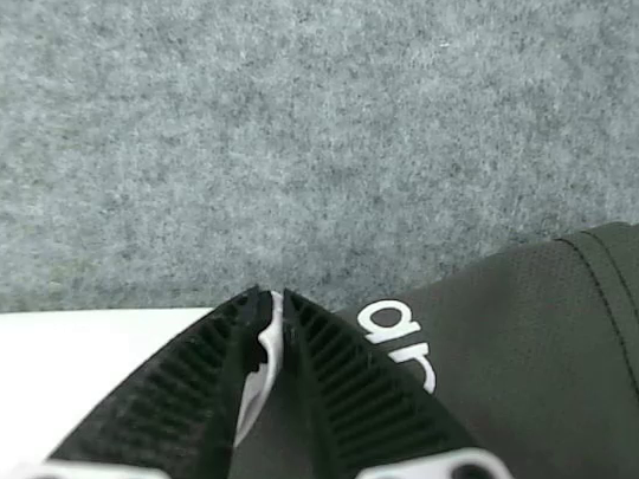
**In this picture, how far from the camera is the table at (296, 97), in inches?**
5.8 in

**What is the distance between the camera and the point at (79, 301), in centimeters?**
14.1 cm

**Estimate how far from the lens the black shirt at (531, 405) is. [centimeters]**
13.0 cm

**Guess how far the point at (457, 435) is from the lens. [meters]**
0.089 m

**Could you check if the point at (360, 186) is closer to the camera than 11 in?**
Yep

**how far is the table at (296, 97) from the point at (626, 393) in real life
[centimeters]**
11.2 cm

